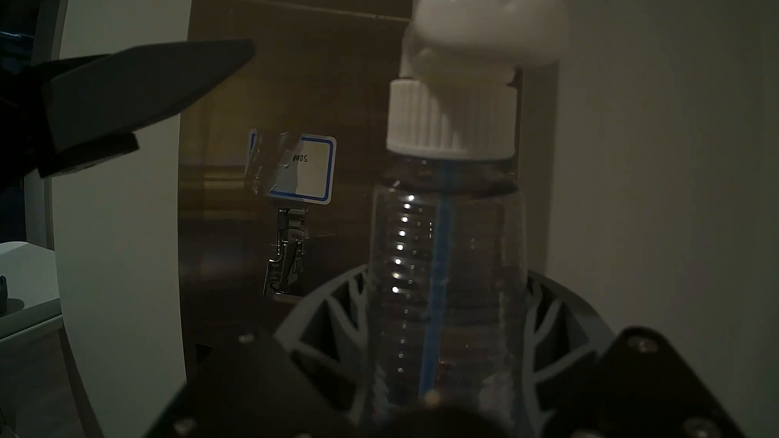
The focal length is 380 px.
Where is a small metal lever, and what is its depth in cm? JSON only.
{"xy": [285, 255], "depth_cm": 33.0}
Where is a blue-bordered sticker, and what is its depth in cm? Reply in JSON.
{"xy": [303, 171], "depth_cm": 32.6}
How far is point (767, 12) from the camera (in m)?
0.33
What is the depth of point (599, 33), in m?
0.35
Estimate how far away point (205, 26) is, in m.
0.33
